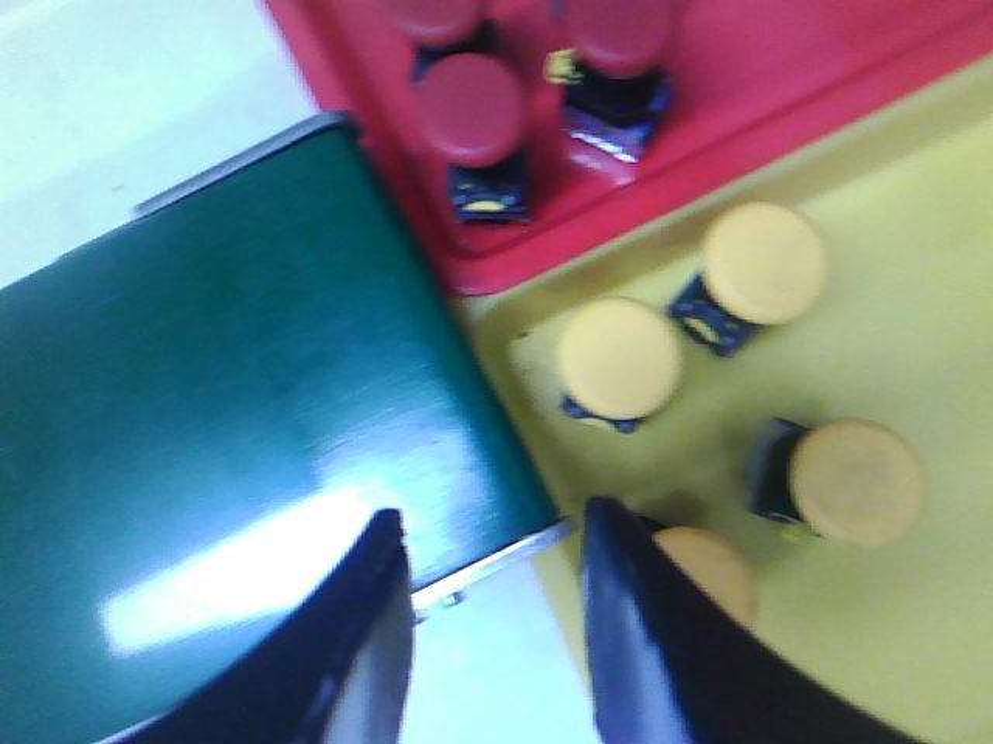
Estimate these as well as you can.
Going left to right through the image, is the yellow button near 764,251 the first of the red button near 470,99 and the yellow button near 764,251 you would count?

no

If you extend the line from the red button near 470,99 through the yellow button near 764,251 beyond the yellow button near 764,251, does it keep heading right or left horizontally?

right

